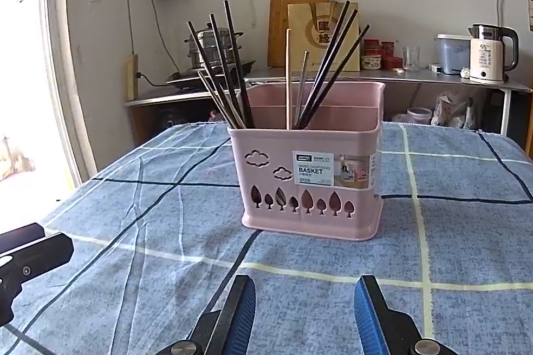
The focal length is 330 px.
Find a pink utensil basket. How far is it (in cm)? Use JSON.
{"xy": [311, 182], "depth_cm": 31.4}
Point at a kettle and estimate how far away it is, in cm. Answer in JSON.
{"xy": [489, 67], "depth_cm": 106.2}
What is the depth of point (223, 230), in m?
0.349
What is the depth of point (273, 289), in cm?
27.0
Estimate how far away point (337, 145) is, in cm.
28.8
